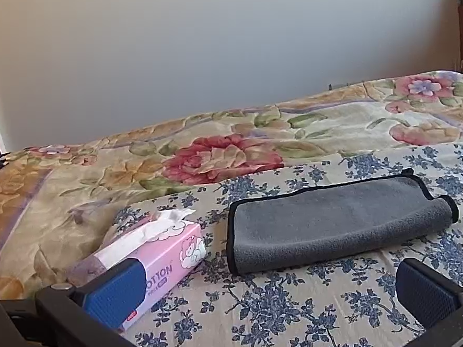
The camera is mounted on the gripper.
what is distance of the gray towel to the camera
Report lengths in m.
Around 0.514 m.
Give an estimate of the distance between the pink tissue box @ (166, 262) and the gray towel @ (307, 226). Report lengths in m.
Around 0.191 m.
